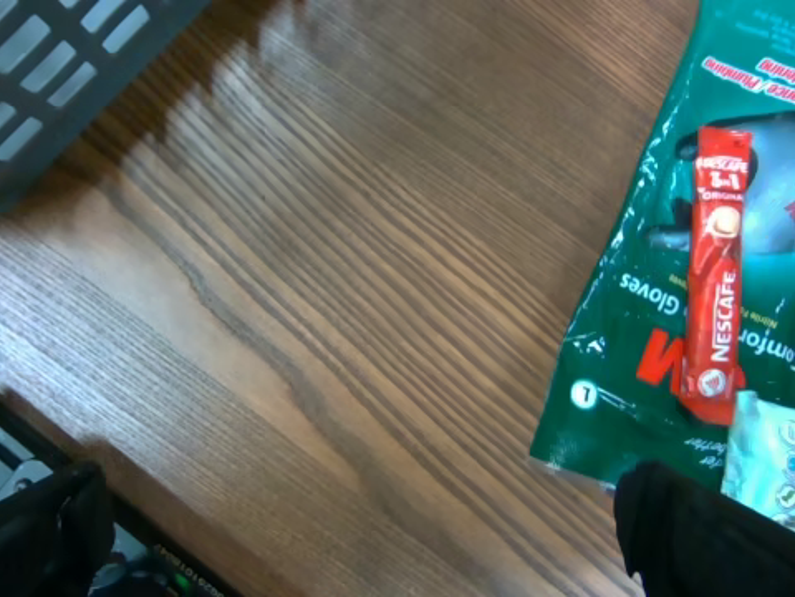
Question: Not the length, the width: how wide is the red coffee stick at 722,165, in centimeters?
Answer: approximately 2.6 centimeters

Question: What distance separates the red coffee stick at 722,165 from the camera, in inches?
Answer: approximately 11.1 inches

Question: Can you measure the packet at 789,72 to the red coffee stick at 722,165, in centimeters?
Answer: approximately 6.5 centimeters

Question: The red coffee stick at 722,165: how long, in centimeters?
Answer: approximately 15.4 centimeters

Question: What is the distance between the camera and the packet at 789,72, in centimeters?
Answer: approximately 28.7 centimeters

